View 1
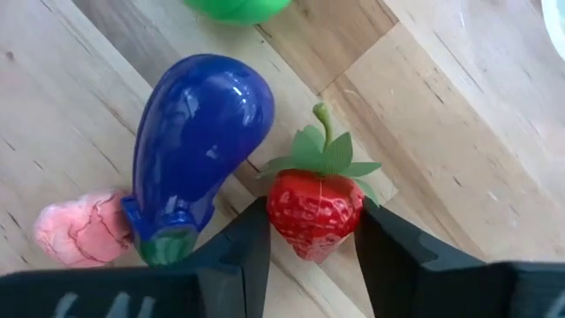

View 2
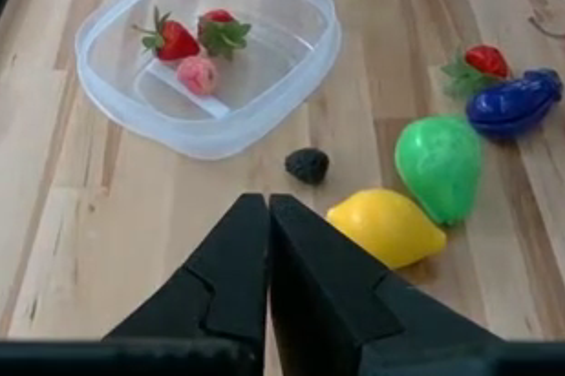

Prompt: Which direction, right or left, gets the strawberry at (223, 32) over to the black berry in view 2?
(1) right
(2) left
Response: 1

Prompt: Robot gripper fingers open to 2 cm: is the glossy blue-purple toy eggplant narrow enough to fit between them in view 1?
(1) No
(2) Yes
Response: 1

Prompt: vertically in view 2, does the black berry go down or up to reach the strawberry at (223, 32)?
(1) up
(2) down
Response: 1

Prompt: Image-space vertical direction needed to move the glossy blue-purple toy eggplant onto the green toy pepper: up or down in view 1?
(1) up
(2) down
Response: 1

